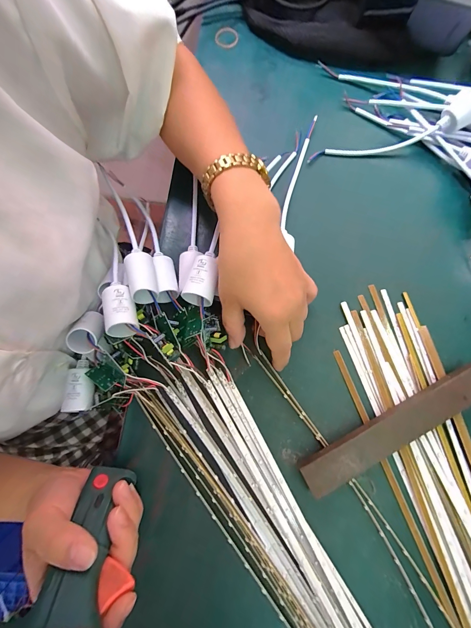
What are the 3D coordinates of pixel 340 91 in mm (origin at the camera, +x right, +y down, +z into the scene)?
(136, -289, 367)

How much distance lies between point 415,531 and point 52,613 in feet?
0.982

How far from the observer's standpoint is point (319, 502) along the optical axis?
0.272 metres

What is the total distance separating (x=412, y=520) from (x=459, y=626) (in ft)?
0.288

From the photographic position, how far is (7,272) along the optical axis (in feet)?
0.614

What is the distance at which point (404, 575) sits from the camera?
0.260 m

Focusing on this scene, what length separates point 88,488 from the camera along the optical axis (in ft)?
0.792

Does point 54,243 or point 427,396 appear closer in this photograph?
point 54,243

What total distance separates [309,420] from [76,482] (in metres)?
0.221

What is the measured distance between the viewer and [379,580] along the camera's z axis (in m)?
0.260

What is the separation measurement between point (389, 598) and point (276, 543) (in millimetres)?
112

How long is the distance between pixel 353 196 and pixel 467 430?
0.294m

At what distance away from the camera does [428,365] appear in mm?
299

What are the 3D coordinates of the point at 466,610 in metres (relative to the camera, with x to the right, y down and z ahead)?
(0.207, 0.265, 0.253)

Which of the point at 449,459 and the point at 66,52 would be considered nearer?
the point at 66,52

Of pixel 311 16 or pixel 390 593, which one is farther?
pixel 311 16

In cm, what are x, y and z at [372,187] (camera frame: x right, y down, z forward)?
(17.6, -16.3, 36.2)

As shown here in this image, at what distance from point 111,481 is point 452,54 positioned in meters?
0.628

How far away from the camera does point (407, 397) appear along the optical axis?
0.288 metres

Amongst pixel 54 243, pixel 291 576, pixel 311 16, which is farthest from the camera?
pixel 311 16

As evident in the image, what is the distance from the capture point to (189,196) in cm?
33.8

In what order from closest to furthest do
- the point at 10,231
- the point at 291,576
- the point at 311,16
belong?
the point at 10,231 → the point at 291,576 → the point at 311,16

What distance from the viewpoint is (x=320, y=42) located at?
366 millimetres
